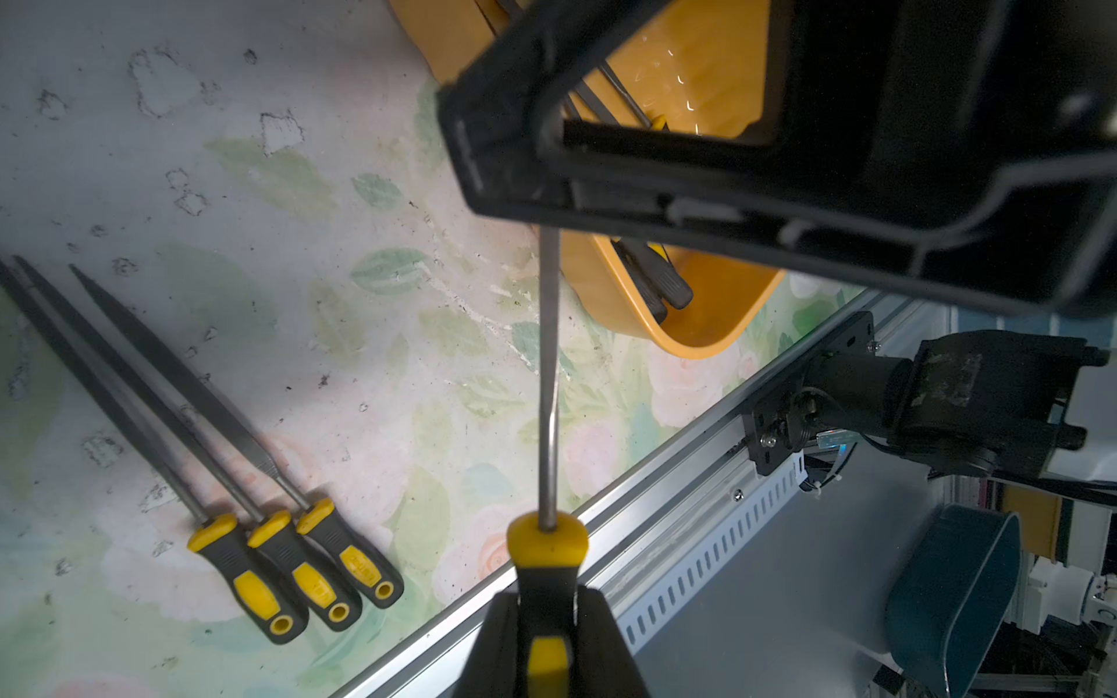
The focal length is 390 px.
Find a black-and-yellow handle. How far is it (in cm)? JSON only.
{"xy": [265, 597], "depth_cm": 16.4}
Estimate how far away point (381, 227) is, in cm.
17.7
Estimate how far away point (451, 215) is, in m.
0.191
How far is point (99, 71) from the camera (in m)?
0.131
